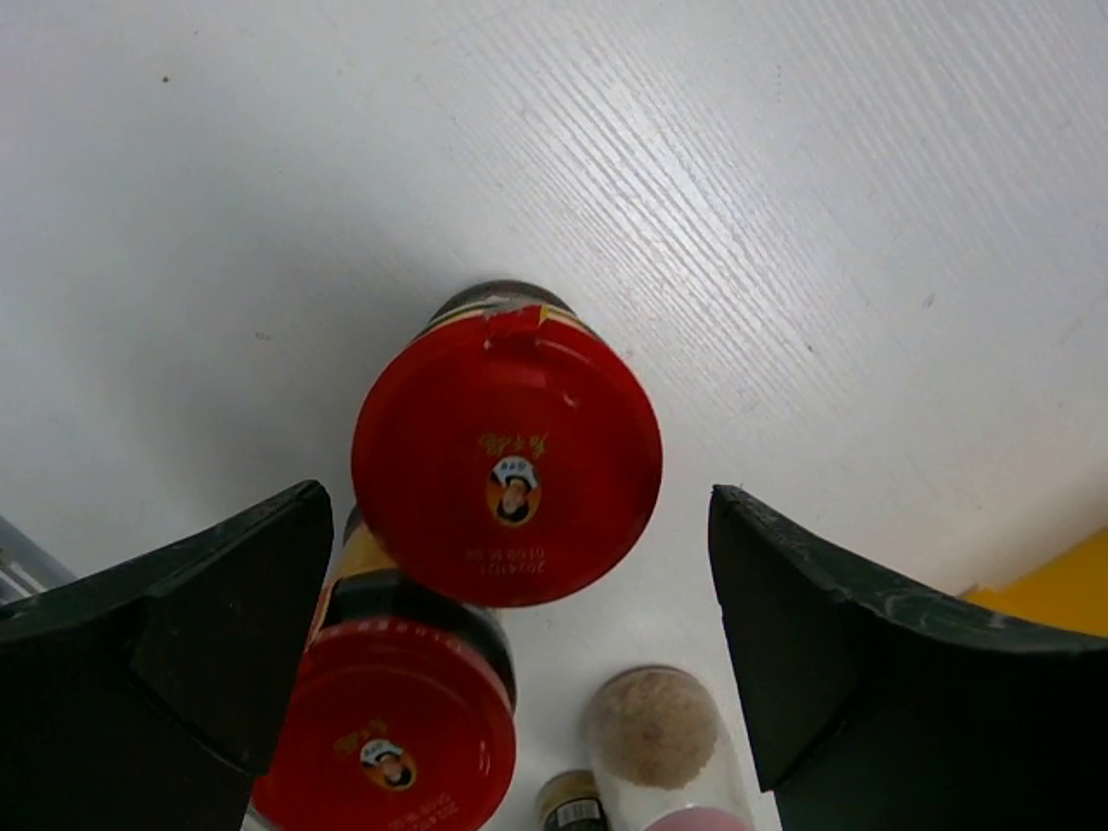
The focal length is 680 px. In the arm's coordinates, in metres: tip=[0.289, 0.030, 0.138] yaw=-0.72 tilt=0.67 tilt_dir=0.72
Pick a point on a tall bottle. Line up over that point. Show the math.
Tall bottle: pixel (663, 757)
Where the gripper would land: (516, 498)
Offset right in the picture ≈ 0.063 m
Offset up in the picture ≈ -0.140 m
Picture right, in the arm's axes = (cos(yaw), sin(yaw)) = (cos(-0.72), sin(-0.72)) = (0.752, -0.659)
Picture up, in the arm's axes = (-sin(yaw), cos(yaw)) = (0.659, 0.752)
Move = offset right × picture right + offset up × picture up = 0.063 × (0.752, -0.659) + (-0.140) × (0.659, 0.752) = (-0.045, -0.147) m
Target = tip + move = (0.289, 0.030) + (-0.045, -0.147) = (0.244, -0.117) m
Length of the move = √((-0.045)² + (-0.147)²) = 0.154 m
Already lined up (within 0.02 m)? 0.154 ≥ 0.02, so no
